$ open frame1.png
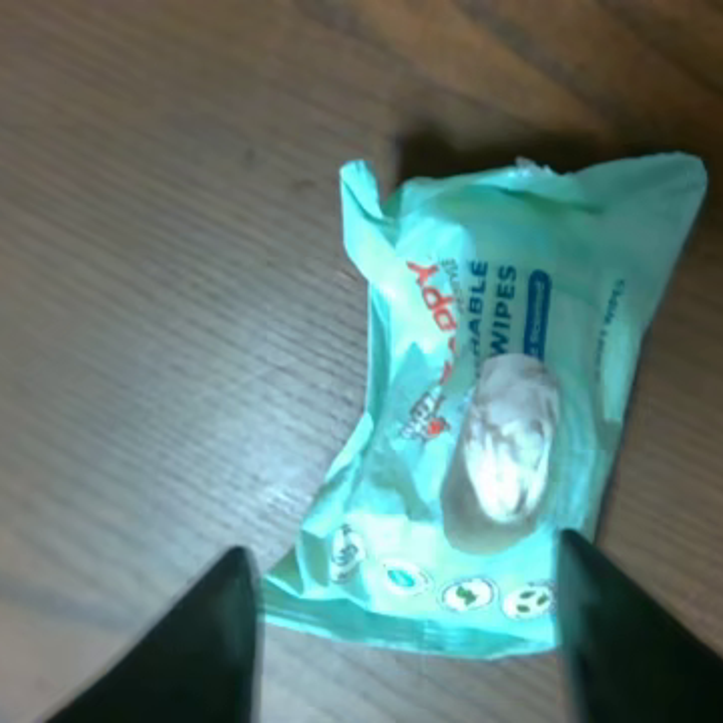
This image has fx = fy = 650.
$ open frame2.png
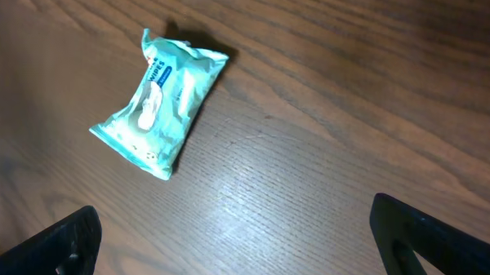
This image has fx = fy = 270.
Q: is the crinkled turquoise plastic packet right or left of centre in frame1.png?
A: right
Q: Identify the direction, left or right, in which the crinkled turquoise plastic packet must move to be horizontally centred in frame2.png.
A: right
